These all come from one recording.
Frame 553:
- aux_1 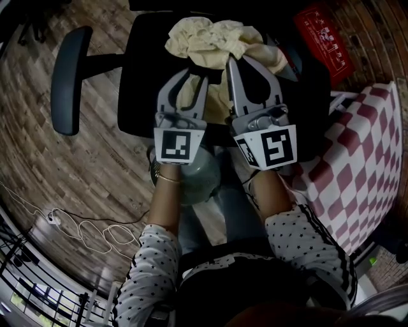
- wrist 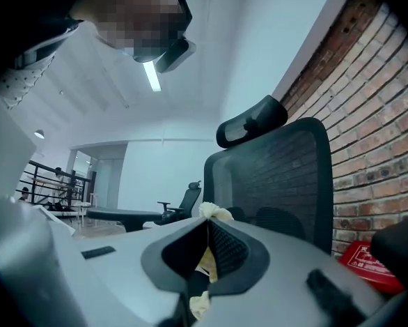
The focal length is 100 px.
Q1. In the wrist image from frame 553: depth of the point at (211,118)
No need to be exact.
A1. That's 2.8 m.

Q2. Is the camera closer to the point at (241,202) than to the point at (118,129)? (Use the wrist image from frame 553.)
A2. Yes

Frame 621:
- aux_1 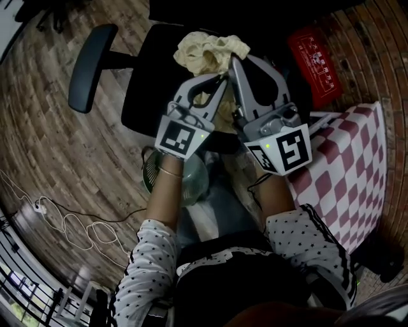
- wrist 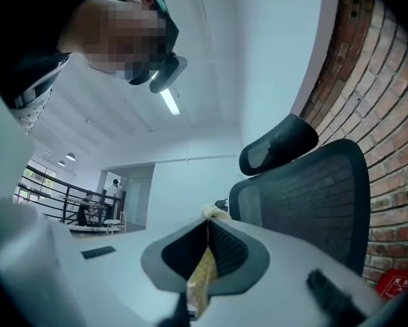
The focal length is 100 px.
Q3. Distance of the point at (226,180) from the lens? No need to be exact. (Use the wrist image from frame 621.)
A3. That's 2.3 m.

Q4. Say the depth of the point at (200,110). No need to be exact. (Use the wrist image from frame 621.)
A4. I'd say 2.7 m.

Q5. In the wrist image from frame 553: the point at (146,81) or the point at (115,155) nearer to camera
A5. The point at (146,81) is nearer the lens.

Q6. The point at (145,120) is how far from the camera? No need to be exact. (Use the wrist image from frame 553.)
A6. Roughly 2.7 m.

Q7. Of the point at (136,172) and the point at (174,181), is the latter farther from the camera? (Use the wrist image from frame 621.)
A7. No

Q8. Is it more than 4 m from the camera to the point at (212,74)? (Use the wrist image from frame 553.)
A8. No

